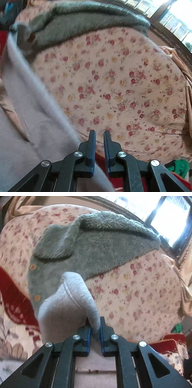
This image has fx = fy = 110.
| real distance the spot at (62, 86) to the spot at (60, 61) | 118 mm |
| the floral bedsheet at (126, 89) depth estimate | 430 mm |
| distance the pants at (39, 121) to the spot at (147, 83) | 406 mm |
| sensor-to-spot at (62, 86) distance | 442 mm |
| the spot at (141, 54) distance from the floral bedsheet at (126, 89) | 170 mm |
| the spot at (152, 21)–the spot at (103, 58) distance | 510 mm |
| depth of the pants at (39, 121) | 167 mm |
